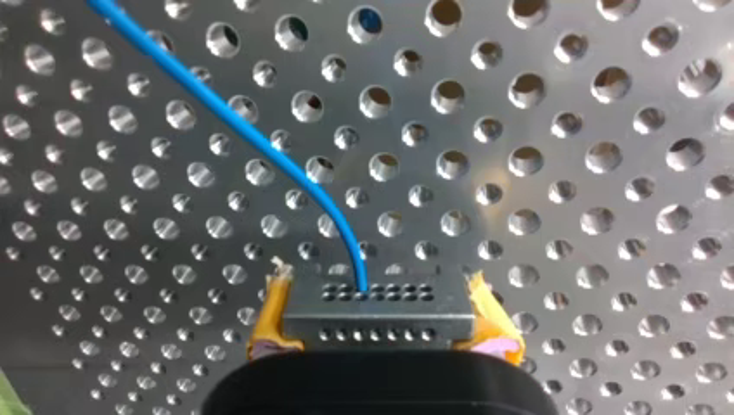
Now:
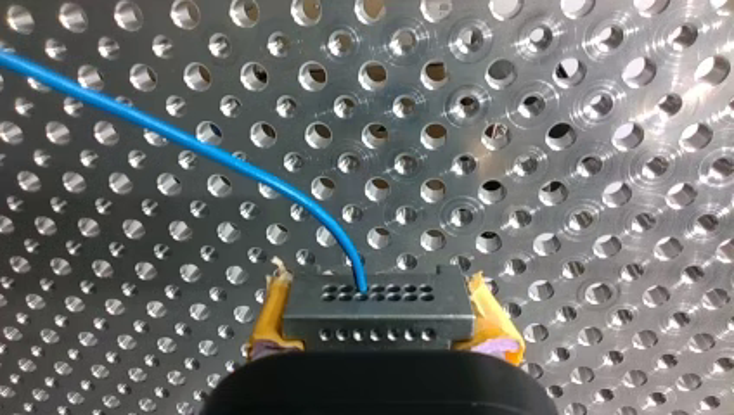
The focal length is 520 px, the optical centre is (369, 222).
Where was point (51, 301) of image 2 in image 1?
[241, 225]
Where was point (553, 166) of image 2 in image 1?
out of view
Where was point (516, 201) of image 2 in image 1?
out of view
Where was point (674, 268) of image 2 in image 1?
out of view
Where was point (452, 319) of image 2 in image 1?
moved
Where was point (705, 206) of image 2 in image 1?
out of view
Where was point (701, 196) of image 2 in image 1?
out of view
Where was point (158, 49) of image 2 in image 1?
out of view
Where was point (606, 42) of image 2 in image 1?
out of view
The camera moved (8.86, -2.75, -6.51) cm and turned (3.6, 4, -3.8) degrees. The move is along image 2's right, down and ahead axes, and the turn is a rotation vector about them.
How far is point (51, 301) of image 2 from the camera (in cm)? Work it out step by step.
In image 1: (241, 225)
Lens distortion: small
With the camera's turn undone = (241, 225) rotated by (-3.6, -4, 3.8) degrees = (200, 248)
Disparity in x = 200 − 51 = 149 px
Pixels from centre = 200 − 369 = -169 px
Depth = (focal length × move right − pixels from centre × move ahead) / disparity = (520 × 8.86 − (-169) × (-6.51)) / 149 = (4607.2 − 1100.19) / 149 = 3507.01 / 149 = 23.5 cm
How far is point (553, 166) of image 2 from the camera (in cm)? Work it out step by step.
In image 1: out of view, so can't triangulate
Depth ≈ 17.3 cm
